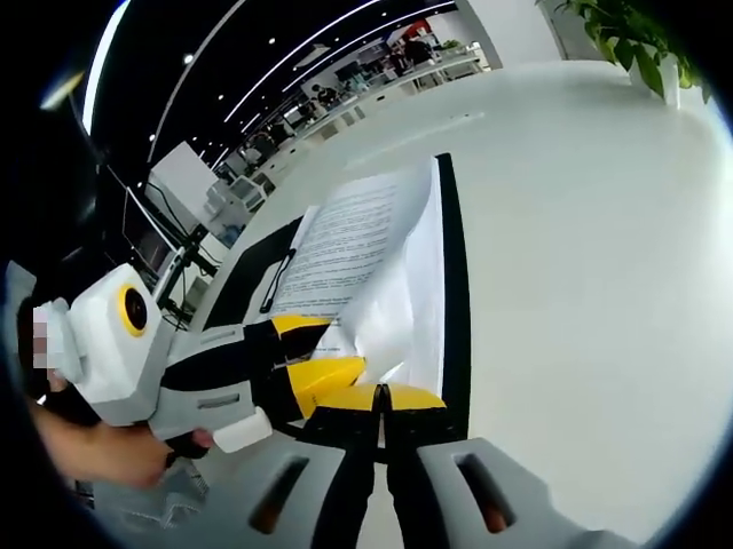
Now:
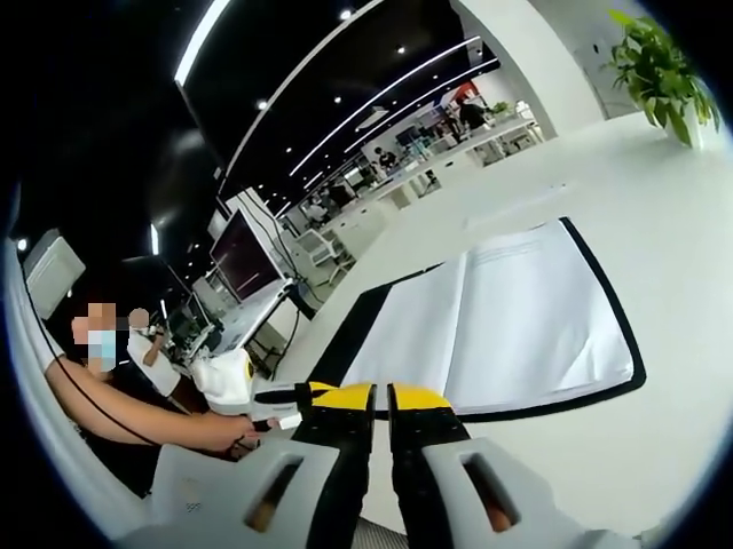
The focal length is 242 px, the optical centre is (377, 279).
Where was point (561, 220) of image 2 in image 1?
[438, 157]
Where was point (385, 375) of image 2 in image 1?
hidden
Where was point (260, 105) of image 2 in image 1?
[186, 60]
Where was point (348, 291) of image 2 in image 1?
[239, 247]
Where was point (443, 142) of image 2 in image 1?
[383, 76]
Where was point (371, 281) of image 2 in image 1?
[258, 236]
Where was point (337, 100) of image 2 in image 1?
[271, 41]
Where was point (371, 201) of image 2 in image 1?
[299, 140]
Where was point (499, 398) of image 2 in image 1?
hidden
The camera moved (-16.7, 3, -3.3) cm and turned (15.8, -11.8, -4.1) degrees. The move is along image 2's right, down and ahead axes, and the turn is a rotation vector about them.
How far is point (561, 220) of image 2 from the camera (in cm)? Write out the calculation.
Match in image 1: (438, 157)
Lens distortion: too large to triangulate
Depth by eye ≈ 31.4 cm
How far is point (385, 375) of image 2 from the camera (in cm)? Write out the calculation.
Match in image 1: hidden, so can't triangulate
Depth by eye ≈ 30.5 cm
